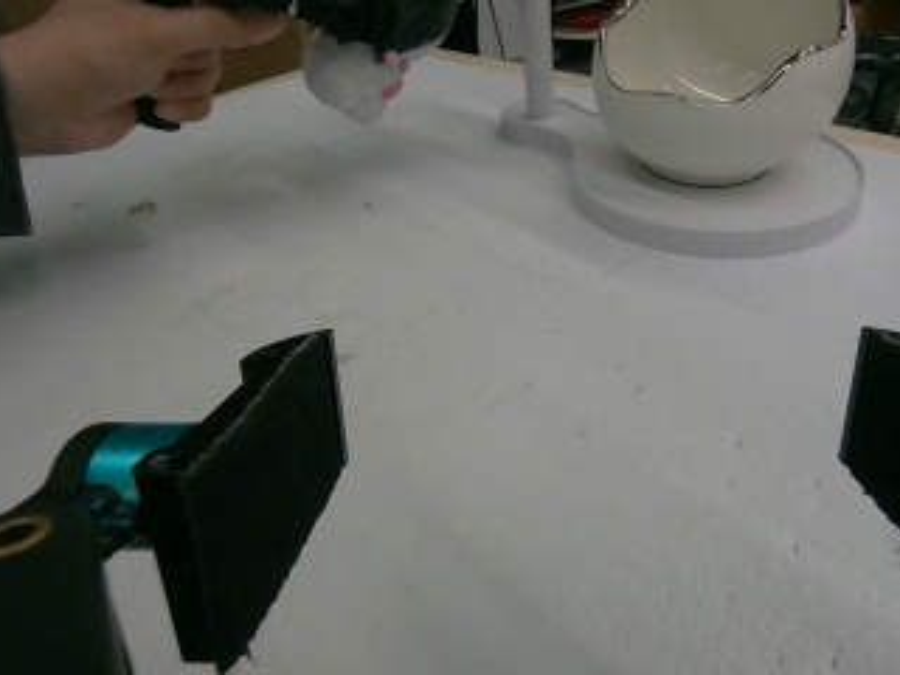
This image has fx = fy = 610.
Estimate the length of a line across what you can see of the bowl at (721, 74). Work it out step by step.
Actual span ≈ 12.2 cm
Edges: (594, 92), (845, 92)
Apparent span = 845 - 594 = 251 px
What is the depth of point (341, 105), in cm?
35.4
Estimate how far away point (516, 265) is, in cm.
31.0
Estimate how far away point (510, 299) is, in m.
0.29
